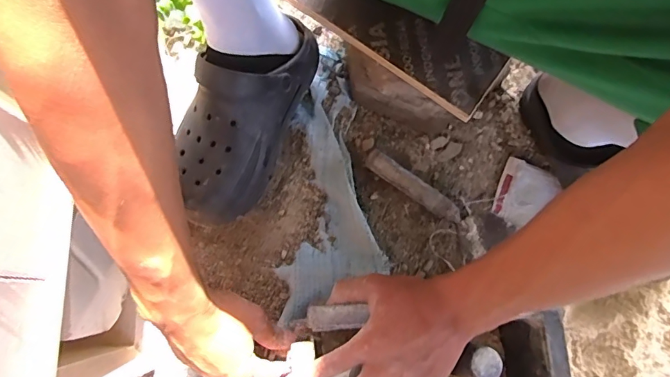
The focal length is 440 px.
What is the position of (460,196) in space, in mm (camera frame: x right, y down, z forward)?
(160, 10, 562)

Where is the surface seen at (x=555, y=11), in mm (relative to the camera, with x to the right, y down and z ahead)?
(154, -124, 309)

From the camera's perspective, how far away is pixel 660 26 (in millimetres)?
264

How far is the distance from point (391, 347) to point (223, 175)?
0.240 metres

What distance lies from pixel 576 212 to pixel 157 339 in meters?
0.432

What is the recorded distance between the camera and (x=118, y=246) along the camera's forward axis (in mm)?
283

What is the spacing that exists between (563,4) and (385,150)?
291mm

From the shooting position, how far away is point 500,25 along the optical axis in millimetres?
349

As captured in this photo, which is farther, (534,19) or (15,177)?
(534,19)

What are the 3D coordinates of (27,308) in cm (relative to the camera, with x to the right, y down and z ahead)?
(-19.9, 7.7, 28.6)

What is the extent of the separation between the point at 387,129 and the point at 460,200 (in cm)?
13.1

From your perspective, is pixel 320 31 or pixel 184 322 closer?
pixel 184 322

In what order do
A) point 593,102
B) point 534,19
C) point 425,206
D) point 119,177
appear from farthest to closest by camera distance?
point 425,206 → point 593,102 → point 534,19 → point 119,177

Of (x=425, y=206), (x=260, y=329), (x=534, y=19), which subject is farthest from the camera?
(x=425, y=206)

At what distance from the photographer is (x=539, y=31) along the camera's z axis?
0.324 metres

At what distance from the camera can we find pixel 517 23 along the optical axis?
33.6 cm

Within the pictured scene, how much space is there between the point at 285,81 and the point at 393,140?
165 mm

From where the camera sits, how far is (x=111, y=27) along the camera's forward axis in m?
0.211

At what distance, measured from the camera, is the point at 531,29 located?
1.083 feet

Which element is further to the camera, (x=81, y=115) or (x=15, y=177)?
(x=15, y=177)

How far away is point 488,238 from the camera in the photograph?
54.3 centimetres

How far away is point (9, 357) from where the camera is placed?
10.65 inches

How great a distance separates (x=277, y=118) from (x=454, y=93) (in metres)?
0.194
